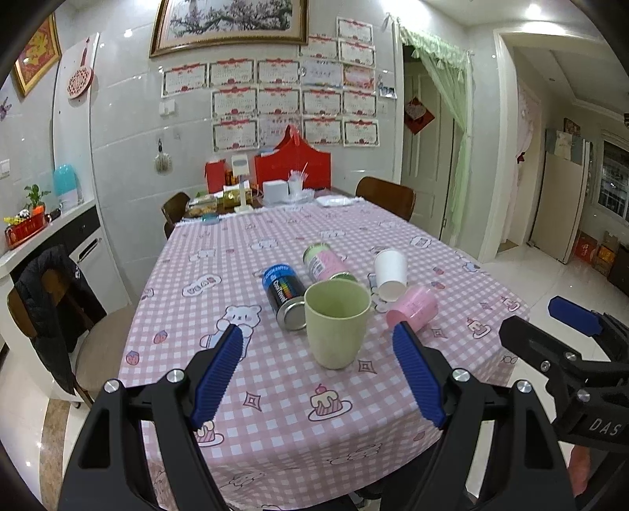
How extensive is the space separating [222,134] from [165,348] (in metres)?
1.263

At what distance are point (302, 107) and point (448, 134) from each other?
5.156ft

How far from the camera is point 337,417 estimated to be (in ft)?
0.789

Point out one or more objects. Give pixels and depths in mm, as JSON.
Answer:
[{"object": "blue-black can", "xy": [284, 297], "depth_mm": 352}, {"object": "white cup", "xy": [390, 275], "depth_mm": 419}, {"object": "pink checked table", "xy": [275, 417], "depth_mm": 240}, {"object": "pink-green can", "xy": [324, 265], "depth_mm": 429}, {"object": "pink cup", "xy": [413, 311], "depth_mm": 330}, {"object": "pale green cup", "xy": [337, 324], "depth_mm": 253}]

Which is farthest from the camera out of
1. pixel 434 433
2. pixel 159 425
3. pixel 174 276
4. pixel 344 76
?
pixel 344 76

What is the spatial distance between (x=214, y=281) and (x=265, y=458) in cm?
38.3

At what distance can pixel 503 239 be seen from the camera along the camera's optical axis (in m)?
2.204

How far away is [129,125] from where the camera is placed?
913 millimetres

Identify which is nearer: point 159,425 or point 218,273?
point 159,425

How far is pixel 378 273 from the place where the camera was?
0.445 meters

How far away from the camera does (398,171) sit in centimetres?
169.5

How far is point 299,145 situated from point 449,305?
1081mm

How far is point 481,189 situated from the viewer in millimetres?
1870

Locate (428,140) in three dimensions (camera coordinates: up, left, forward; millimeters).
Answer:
(1266, -1154, 2072)

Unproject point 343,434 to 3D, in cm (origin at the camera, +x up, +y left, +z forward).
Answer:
(-19.2, -2.9, 22.1)

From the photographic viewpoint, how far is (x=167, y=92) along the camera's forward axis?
0.920 m

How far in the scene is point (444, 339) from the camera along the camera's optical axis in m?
0.341

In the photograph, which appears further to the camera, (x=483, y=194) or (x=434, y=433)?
(x=483, y=194)
